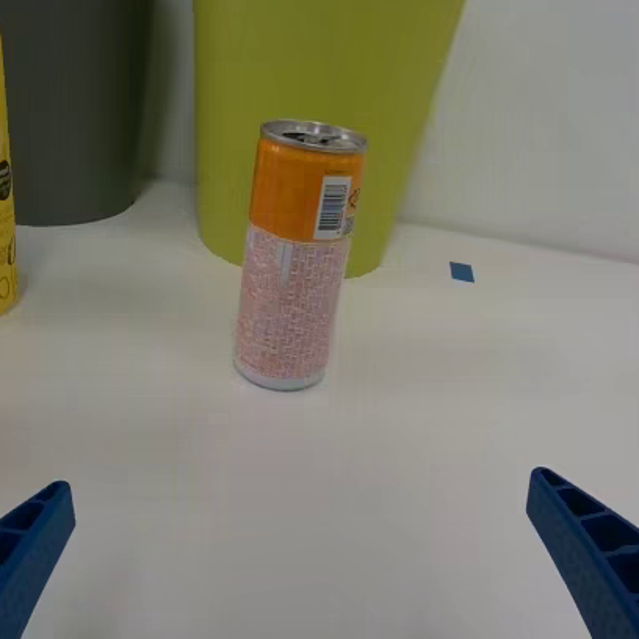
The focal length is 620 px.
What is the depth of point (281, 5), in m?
0.363
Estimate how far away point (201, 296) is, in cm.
41.2
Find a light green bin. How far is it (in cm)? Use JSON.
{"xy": [373, 33], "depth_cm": 37.3}
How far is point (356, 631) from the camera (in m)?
0.213
